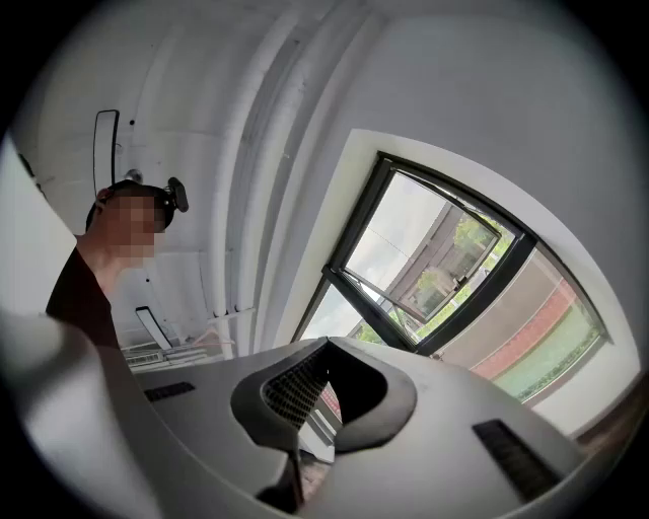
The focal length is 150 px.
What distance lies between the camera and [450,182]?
1.812ft

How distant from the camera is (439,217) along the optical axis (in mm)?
799

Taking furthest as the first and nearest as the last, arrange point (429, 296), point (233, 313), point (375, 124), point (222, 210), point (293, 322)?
point (293, 322) > point (233, 313) > point (429, 296) > point (222, 210) > point (375, 124)

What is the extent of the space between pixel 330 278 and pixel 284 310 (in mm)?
488

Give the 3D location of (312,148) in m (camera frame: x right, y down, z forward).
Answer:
(-0.080, -0.679, 0.775)

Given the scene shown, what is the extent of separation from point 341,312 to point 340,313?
0.81 inches

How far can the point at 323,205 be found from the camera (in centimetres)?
80.8

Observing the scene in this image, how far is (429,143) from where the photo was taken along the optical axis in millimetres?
385

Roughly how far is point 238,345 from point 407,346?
1779 mm

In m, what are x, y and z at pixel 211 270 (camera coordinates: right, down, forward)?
(-0.747, 0.043, 0.858)

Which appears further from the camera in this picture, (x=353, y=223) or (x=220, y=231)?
(x=353, y=223)

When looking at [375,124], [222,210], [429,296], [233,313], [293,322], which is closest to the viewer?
[375,124]

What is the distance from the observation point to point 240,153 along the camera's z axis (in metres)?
1.336

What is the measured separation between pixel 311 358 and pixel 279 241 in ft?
3.506

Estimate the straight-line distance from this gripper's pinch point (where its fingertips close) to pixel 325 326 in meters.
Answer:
1.609

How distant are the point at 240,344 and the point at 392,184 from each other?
2.192 m

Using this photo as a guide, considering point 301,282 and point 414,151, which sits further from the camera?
point 301,282

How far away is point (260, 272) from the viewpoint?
119.1 cm

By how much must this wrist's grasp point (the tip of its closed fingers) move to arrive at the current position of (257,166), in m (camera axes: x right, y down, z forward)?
(-0.350, -0.552, 0.565)

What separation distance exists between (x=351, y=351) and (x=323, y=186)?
0.835 metres

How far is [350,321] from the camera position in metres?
1.372

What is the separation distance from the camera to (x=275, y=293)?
1.329 metres

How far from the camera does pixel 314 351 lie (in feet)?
0.281

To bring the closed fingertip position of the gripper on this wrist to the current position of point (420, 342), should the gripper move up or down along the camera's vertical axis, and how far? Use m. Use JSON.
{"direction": "down", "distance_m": 0.406}

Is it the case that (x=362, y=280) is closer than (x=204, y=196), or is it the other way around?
(x=362, y=280)

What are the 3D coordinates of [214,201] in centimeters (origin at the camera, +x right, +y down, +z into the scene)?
(-56.3, -31.4, 63.8)

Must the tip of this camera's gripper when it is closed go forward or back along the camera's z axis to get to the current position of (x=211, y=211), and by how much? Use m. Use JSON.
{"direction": "forward", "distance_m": 0.559}
